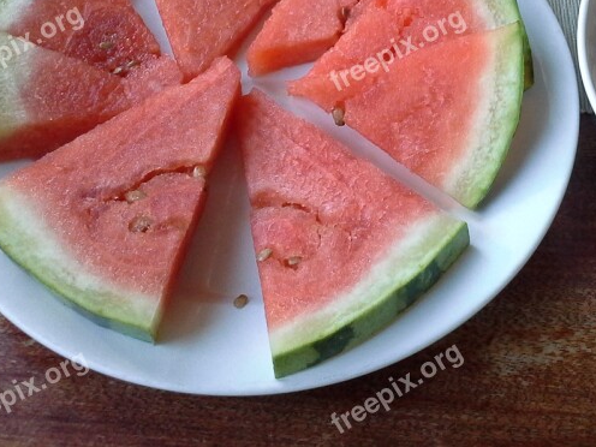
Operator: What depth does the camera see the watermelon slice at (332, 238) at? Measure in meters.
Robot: 0.398
